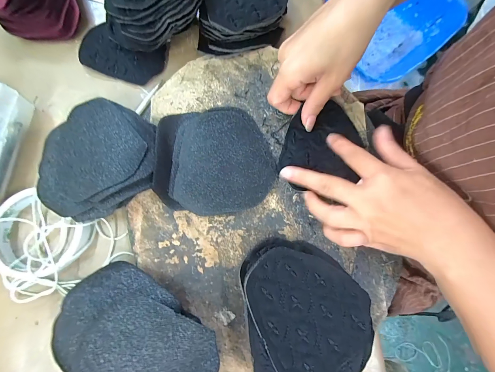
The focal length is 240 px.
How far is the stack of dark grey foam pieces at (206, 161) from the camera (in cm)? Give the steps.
Opposite edges: (154, 168), (276, 168)
True size ≈ 13.0 cm
Size in pixels = 276 - 154 = 122 px
Distance from the camera = focal length × true size / size in pixels = 240 × 13.0 / 122 = 25.6 cm
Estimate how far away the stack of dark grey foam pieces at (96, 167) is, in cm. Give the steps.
Opposite edges: (96, 97), (96, 219)
True size ≈ 12.4 cm
Size in pixels = 219 - 97 = 122 px
Distance from the camera = focal length × true size / size in pixels = 240 × 12.4 / 122 = 24.4 cm
